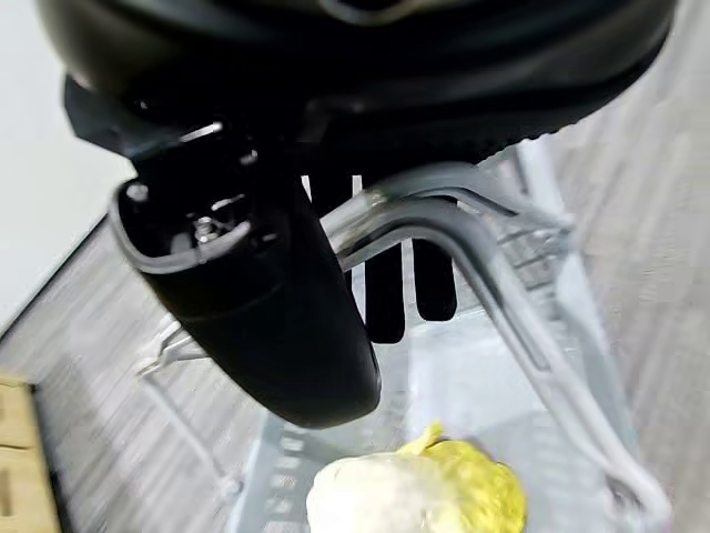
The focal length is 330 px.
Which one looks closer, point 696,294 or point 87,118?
point 87,118

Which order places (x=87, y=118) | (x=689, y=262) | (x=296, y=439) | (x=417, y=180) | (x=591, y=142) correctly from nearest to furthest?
1. (x=87, y=118)
2. (x=417, y=180)
3. (x=296, y=439)
4. (x=689, y=262)
5. (x=591, y=142)

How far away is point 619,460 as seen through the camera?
19.5 cm

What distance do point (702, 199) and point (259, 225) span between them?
881 mm

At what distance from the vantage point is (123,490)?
1018 mm

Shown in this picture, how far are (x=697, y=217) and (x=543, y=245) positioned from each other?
557 mm

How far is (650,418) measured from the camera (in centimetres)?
50.7

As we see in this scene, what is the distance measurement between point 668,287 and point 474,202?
70.7 cm

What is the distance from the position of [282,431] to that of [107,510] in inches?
44.44

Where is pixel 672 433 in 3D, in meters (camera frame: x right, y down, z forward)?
(0.471, 0.230, 0.486)

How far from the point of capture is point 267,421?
28.5cm

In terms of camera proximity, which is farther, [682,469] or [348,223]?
[682,469]

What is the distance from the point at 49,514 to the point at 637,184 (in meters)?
1.739

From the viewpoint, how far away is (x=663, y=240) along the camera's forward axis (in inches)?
24.27

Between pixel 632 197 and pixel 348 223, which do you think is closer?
pixel 348 223

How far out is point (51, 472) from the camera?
46.99 inches

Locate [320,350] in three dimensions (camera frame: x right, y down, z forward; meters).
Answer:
(-0.007, 0.015, 0.068)

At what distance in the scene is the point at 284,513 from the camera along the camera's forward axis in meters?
0.250

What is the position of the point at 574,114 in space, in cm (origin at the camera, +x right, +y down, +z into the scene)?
(4.2, -3.1, 6.4)

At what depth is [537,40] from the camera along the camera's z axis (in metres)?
0.044

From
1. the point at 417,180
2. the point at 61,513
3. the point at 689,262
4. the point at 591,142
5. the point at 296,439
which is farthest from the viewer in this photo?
the point at 61,513

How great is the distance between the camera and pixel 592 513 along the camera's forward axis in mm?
223
